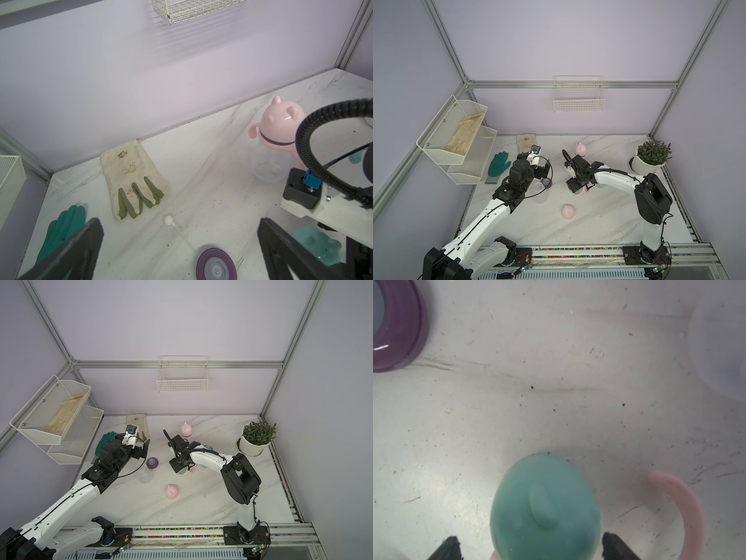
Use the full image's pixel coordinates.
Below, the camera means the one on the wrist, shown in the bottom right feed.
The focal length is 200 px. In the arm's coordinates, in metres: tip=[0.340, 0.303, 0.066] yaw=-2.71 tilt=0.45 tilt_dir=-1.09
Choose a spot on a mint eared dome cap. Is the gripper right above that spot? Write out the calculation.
Mint eared dome cap: pixel (545, 521)
Spot straight below the gripper: (531, 546)
Error right in the image ~ 0.006 m
Error up in the image ~ 0.013 m
Image right, in the arm's axes = (cos(yaw), sin(yaw)) = (cos(-2.71), sin(-2.71)) = (-0.908, -0.418)
Image up, in the arm's axes = (-sin(yaw), cos(yaw)) = (0.418, -0.908)
Move = error right * image right + error up * image up = 0.006 * (-0.908, -0.418) + 0.013 * (0.418, -0.908) = (0.000, -0.014) m
New position = tip + move = (0.340, 0.303) + (0.000, -0.014) = (0.340, 0.289) m
Length of the move = sqrt(0.000**2 + (-0.014)**2) = 0.014 m
Lined up (within 0.02 m)? 0.014 < 0.02, so yes
